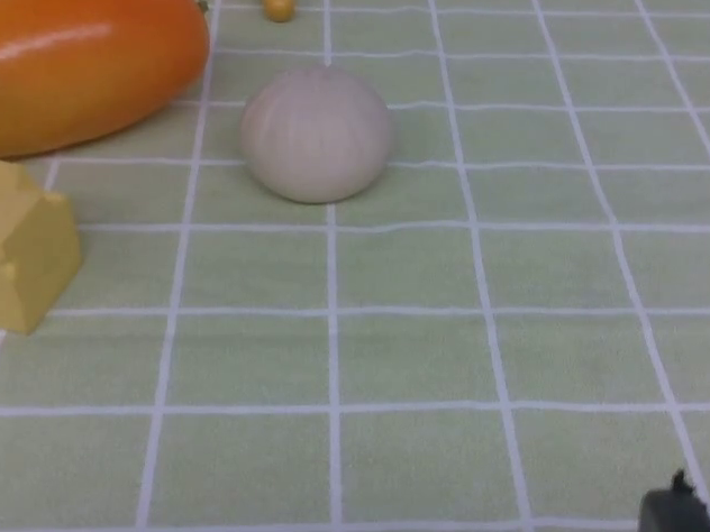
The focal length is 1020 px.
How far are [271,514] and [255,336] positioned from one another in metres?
0.06

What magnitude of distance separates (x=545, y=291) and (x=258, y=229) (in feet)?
0.31

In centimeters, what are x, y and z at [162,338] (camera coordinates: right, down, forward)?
(-5.5, 2.1, 29.5)

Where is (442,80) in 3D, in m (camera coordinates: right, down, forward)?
(0.035, -0.073, 0.407)

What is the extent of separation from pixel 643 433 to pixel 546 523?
0.138ft

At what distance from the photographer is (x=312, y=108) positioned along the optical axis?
13.01 inches

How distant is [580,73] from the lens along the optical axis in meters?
0.41

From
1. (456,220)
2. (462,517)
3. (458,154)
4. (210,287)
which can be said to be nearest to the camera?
(462,517)

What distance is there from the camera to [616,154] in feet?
1.22

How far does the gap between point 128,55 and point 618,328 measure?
183mm

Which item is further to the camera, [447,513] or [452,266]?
[452,266]

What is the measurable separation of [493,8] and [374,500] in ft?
0.89

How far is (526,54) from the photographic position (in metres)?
0.42

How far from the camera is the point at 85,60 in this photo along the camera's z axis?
13.44 inches

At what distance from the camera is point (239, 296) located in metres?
0.31

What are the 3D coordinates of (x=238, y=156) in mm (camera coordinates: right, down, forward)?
(-41, -39, 364)

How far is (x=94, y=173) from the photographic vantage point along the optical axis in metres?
0.35

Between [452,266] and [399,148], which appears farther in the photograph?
[399,148]

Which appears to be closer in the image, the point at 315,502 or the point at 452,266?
the point at 315,502

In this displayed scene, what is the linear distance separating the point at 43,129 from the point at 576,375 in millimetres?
192

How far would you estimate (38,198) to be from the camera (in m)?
0.29

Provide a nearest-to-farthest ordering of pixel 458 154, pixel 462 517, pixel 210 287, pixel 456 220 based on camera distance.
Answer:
pixel 462 517 < pixel 210 287 < pixel 456 220 < pixel 458 154

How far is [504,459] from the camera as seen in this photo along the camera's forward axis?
0.26 m
